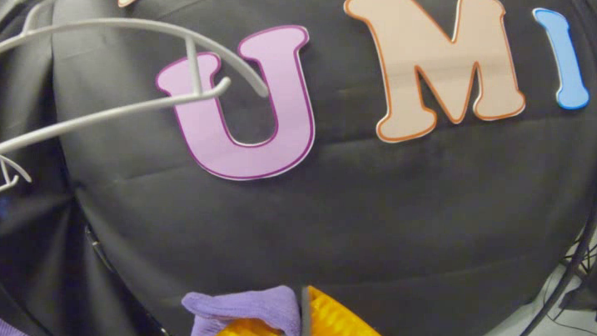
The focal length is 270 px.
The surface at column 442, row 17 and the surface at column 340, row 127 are 0.306 m apart.
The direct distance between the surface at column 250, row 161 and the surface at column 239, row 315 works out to 0.382 m.
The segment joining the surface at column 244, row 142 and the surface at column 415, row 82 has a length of 0.316 m.
